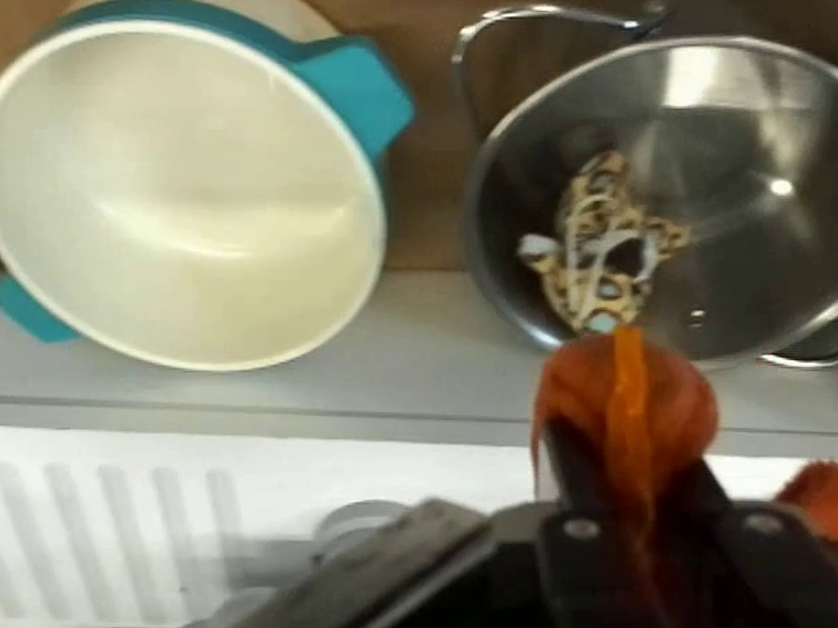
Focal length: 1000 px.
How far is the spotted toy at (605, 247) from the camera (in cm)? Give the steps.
Physical size ≈ 4.5 cm
Opposite edges: (551, 308), (643, 205)
Apparent size = √((643 − 551)² + (308 − 205)²) = 138 px
Depth = focal length × physical size ÷ apparent size = 1000 × 4.5 ÷ 138 = 32.6 cm
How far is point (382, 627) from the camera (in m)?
0.106
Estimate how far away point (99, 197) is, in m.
0.345
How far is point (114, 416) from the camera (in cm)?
33.8
